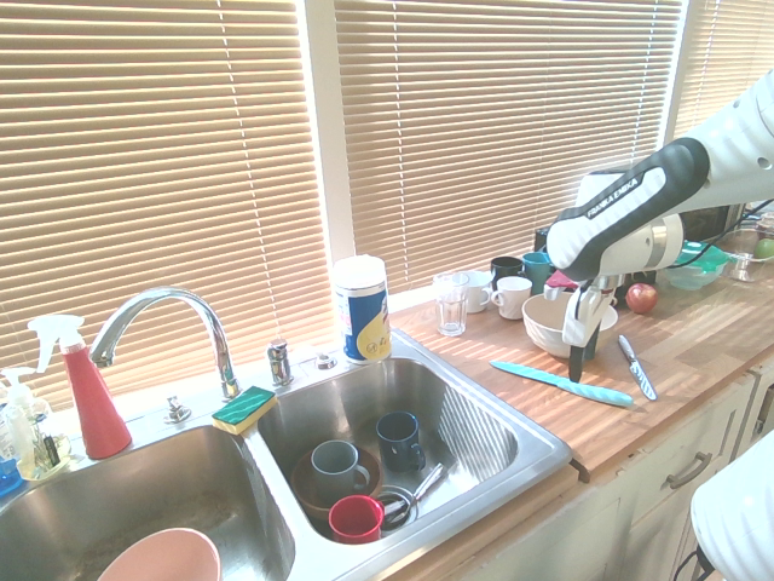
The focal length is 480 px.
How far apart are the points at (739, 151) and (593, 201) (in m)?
0.160
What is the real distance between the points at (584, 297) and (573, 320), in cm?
3.9
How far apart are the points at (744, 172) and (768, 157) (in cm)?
2.1
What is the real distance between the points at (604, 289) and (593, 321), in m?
0.052
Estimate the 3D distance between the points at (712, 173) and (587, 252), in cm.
16.7
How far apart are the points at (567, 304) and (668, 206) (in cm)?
26.0
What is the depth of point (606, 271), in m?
0.627
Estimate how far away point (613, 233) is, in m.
0.550
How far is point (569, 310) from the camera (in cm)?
72.4
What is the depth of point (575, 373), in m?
0.803
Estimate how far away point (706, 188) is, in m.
0.459
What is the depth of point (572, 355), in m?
0.787
